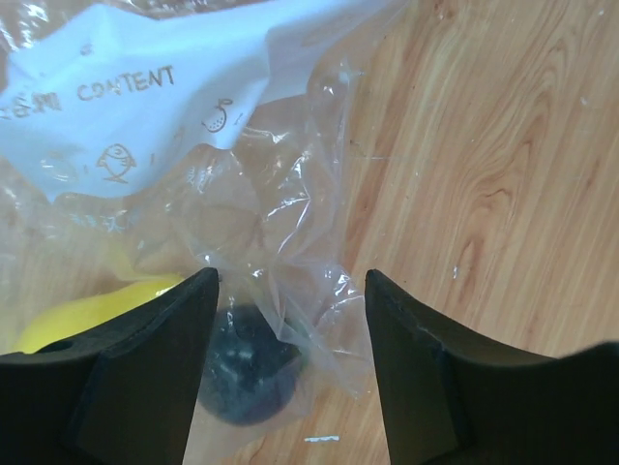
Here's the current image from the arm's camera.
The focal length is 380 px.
Compute the depth difference, pixel (421,144) minus pixel (394,374).
=> approximately 6.1 inches
How much distance separates the camera from pixel (435,148)?
=> approximately 10.3 inches
Estimate how far pixel (394,374) lies from pixel (25,197) in the physical scene.
=> approximately 8.5 inches
